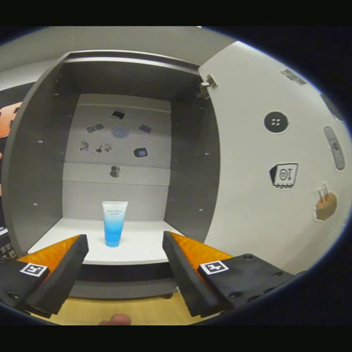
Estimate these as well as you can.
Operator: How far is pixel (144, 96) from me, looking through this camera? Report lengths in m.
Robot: 0.583 meters
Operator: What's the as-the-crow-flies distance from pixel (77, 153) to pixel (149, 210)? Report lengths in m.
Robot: 0.363 meters
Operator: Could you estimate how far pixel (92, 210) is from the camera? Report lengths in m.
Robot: 0.495 meters
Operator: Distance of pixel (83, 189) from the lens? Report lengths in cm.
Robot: 48.6 centimeters
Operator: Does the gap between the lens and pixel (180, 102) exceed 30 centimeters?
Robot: Yes
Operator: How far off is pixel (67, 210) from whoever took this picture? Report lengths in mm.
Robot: 455 millimeters
